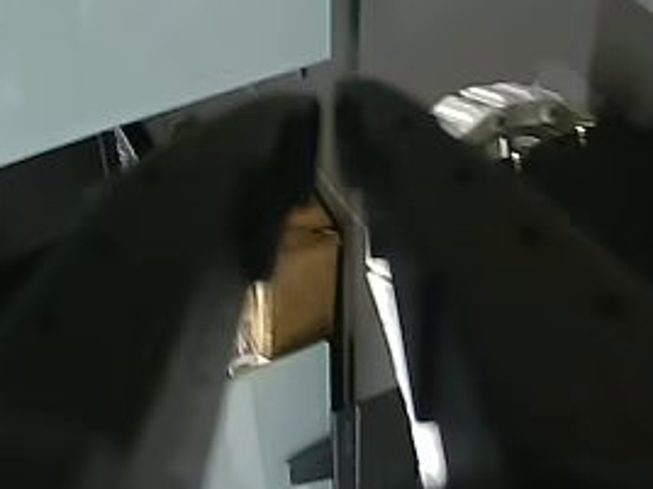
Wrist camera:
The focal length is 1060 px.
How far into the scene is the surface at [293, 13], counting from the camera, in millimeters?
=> 594 mm.
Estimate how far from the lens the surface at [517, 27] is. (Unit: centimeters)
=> 46.9 cm.
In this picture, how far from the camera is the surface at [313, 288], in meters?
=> 0.789 m.
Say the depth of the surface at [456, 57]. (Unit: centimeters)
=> 52.5 cm.
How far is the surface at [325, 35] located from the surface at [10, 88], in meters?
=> 0.188 m.
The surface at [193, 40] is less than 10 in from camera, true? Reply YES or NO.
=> NO.
